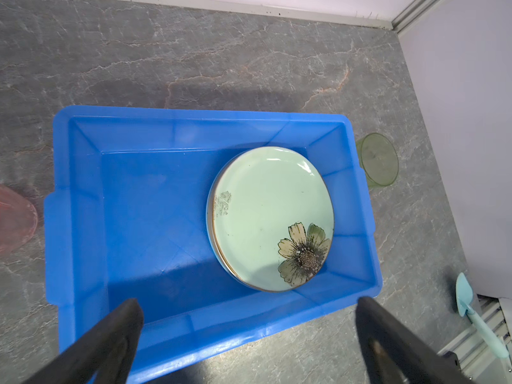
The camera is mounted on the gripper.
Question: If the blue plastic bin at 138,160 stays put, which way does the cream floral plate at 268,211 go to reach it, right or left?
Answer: Left.

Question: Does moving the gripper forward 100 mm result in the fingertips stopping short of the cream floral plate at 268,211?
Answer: Yes.

